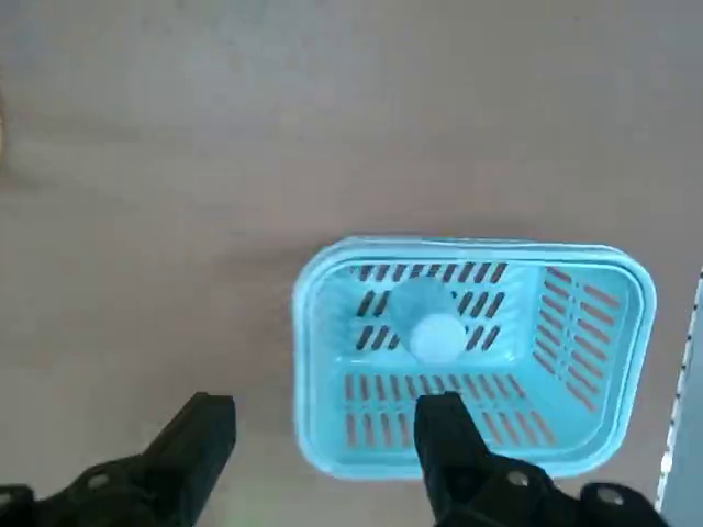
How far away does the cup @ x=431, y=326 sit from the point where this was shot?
around 38.8 centimeters
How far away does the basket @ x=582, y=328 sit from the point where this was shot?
around 39.5 centimeters
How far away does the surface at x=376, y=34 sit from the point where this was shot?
around 40.1 centimeters
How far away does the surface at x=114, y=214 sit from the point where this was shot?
around 43.4 centimeters
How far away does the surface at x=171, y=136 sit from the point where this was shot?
around 41.6 centimeters
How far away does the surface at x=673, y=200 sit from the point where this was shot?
around 46.1 centimeters
